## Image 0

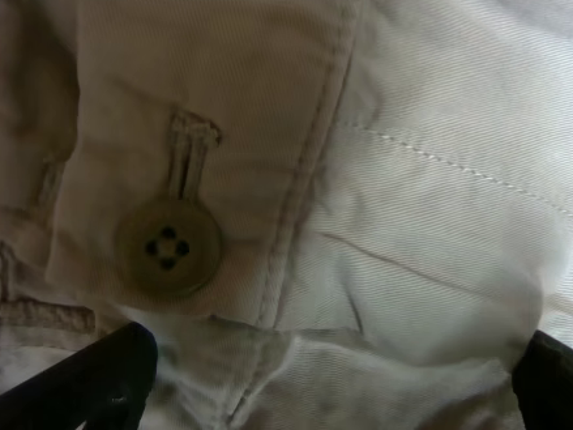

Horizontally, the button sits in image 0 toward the left.
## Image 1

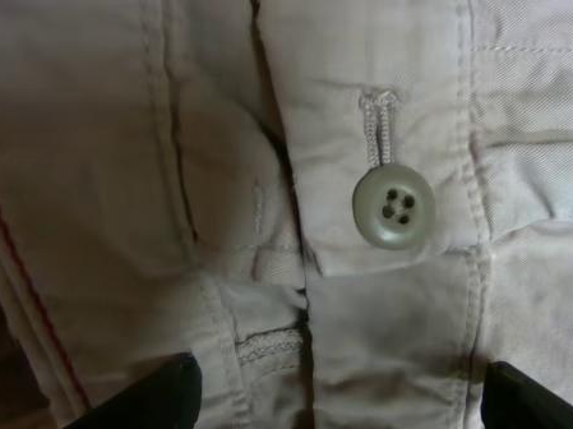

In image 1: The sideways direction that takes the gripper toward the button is right.
